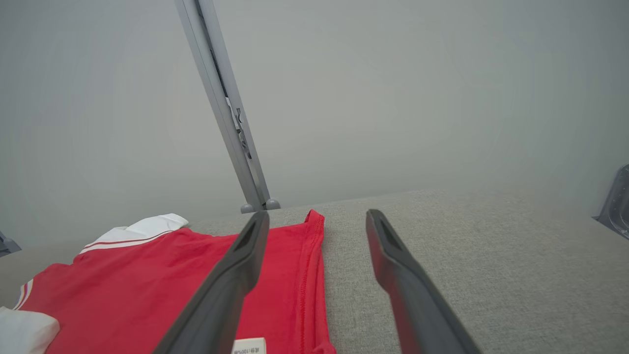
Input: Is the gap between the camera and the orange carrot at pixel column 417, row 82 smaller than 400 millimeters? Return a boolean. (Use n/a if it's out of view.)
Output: n/a
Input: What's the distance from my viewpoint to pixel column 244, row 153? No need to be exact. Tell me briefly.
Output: About 659 millimeters.
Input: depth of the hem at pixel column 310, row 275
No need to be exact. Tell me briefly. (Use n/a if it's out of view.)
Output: Approximately 225 millimeters.
